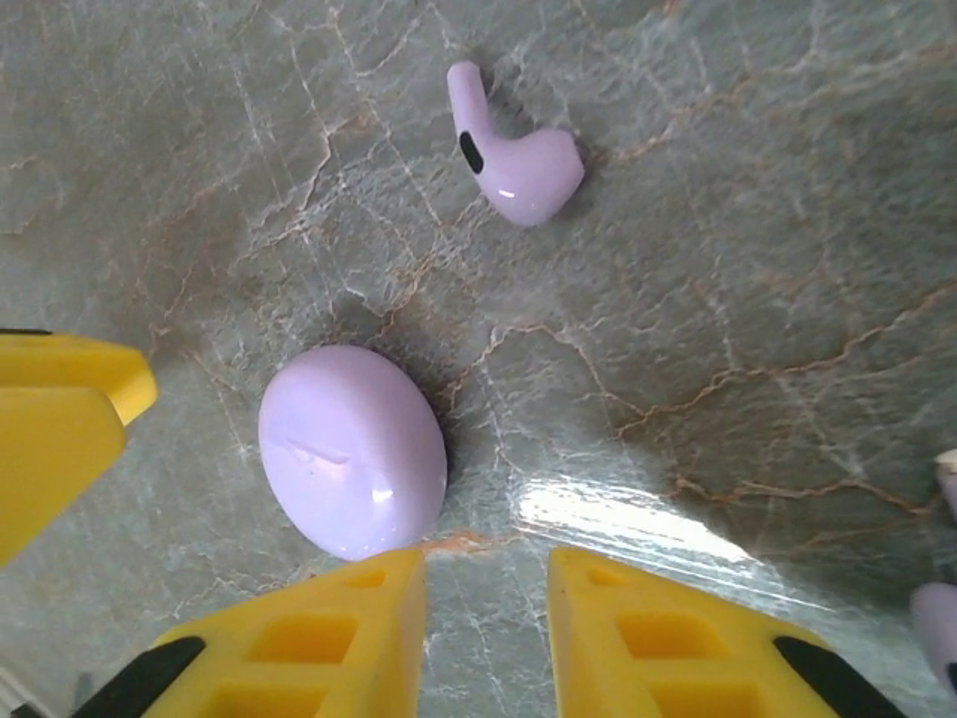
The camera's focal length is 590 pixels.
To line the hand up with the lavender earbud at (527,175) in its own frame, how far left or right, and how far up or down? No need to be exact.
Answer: 1 cm right, 6 cm up
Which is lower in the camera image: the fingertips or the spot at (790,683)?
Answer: The spot at (790,683)
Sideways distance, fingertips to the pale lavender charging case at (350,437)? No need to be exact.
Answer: 3 cm left
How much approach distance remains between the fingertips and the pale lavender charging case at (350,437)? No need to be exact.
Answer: Around 3 cm
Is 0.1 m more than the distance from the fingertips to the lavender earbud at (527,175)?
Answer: Yes
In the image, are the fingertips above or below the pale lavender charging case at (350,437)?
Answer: Below
